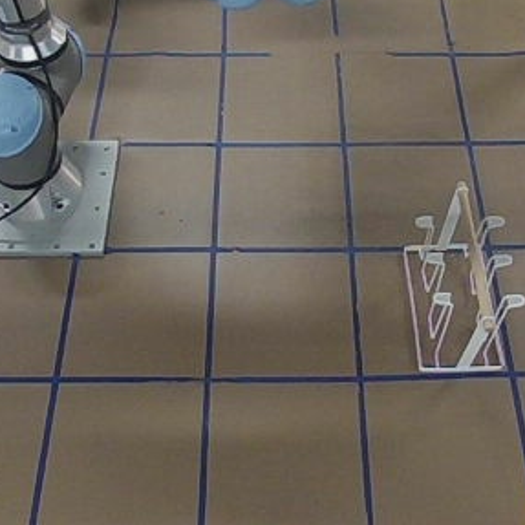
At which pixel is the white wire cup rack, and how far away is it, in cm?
(452, 280), 114.7 cm
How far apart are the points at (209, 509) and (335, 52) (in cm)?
95.9
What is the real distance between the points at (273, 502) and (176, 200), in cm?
56.5
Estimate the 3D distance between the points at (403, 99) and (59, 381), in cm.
84.6
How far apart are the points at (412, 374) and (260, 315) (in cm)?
26.4
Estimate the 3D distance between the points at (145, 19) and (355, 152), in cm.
58.0
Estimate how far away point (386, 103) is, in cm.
134.8
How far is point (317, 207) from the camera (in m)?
1.226
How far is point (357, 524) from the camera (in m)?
0.952
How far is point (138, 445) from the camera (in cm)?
101.0
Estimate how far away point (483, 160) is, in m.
1.273
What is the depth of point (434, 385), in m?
1.054
